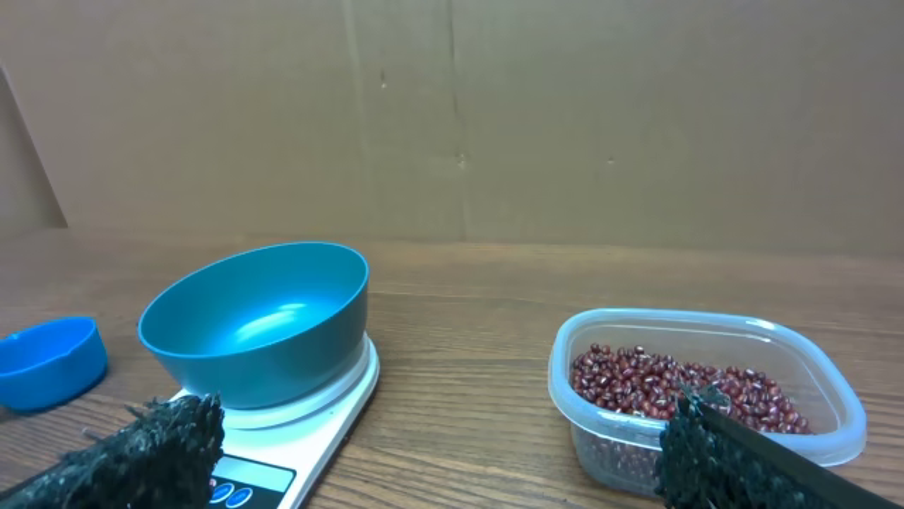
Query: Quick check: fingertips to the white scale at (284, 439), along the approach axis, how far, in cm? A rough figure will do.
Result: 16
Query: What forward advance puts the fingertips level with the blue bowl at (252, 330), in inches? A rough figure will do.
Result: 11
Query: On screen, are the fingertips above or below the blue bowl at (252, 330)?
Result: below
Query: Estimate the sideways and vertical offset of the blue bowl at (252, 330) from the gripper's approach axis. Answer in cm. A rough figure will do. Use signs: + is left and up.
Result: (18, -16)
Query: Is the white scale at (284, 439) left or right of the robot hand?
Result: left
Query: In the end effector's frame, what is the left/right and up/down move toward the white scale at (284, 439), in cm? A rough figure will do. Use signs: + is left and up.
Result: (11, -18)
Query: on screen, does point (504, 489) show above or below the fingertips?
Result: below
